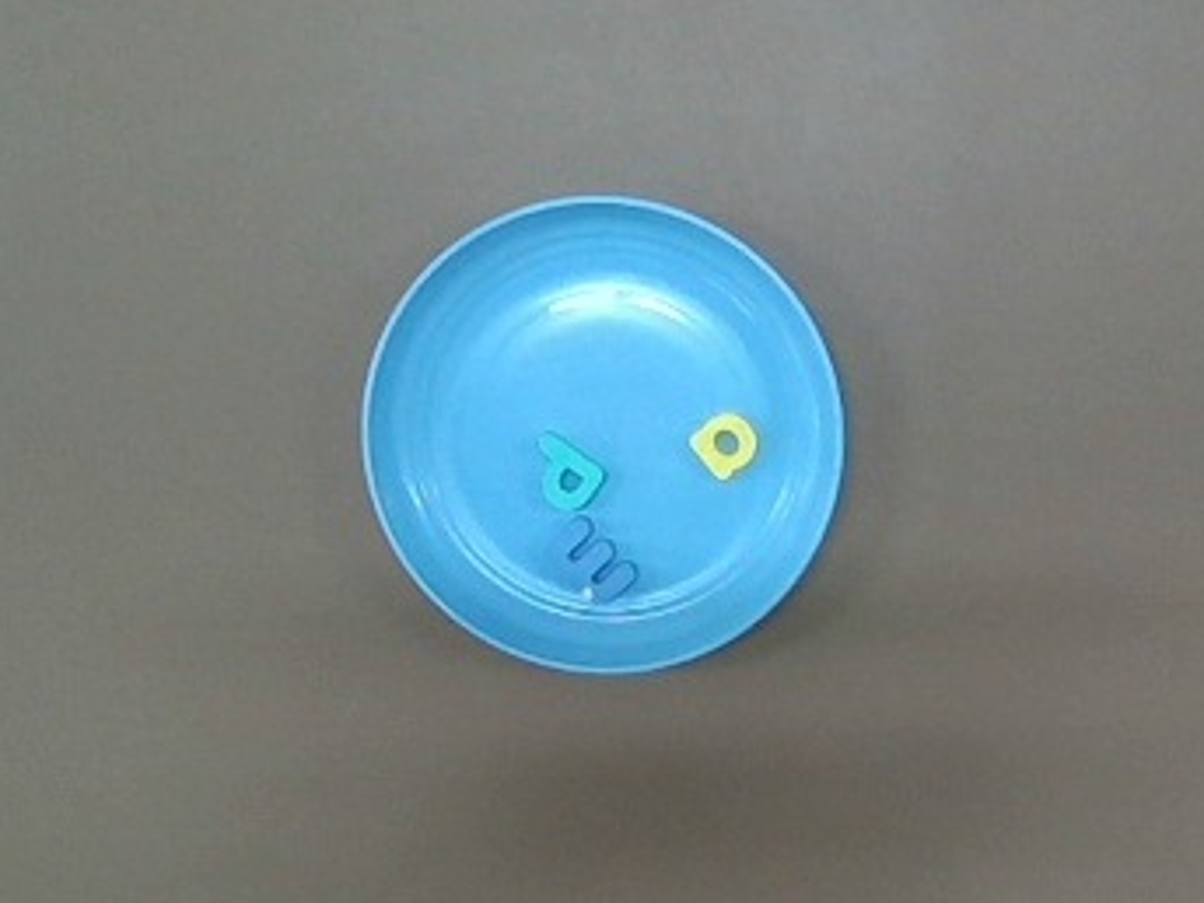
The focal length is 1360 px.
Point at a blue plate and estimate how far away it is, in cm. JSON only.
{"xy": [607, 404], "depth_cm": 57.2}
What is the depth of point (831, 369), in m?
0.553
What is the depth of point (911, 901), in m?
0.621
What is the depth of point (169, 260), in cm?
56.3
